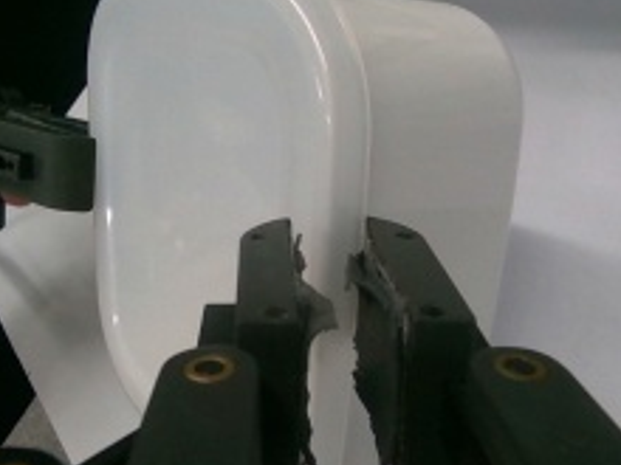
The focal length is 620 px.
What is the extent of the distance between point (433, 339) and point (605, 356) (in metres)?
0.113

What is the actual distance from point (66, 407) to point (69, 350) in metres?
0.035

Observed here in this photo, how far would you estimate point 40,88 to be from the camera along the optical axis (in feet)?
3.450

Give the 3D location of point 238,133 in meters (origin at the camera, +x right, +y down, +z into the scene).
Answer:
(-0.017, -0.023, 0.141)

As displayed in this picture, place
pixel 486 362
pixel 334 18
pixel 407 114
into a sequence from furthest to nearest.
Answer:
pixel 407 114 > pixel 334 18 > pixel 486 362

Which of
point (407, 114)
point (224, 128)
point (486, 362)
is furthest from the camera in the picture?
point (224, 128)

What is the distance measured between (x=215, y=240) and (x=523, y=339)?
9.4cm

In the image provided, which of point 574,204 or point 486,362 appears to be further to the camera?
point 574,204

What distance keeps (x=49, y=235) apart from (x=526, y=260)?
324 millimetres

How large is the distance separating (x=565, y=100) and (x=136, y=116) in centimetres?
14.1

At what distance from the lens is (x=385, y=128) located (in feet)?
0.385

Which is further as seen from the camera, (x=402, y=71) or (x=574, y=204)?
(x=574, y=204)

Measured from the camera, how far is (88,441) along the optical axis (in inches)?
11.02

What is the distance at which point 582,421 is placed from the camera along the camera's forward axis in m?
0.062

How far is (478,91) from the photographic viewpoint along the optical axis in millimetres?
139

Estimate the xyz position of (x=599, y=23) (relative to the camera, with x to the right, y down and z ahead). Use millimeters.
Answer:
(99, -72, 216)

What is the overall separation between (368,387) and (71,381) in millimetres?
260

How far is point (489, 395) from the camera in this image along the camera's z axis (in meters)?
0.066

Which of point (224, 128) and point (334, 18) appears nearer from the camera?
point (334, 18)

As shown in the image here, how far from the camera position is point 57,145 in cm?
18.4

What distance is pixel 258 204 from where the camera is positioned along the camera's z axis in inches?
5.62

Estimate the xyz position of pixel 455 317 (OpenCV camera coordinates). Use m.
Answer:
(0.018, 0.010, 0.076)

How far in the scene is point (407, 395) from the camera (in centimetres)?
7.6
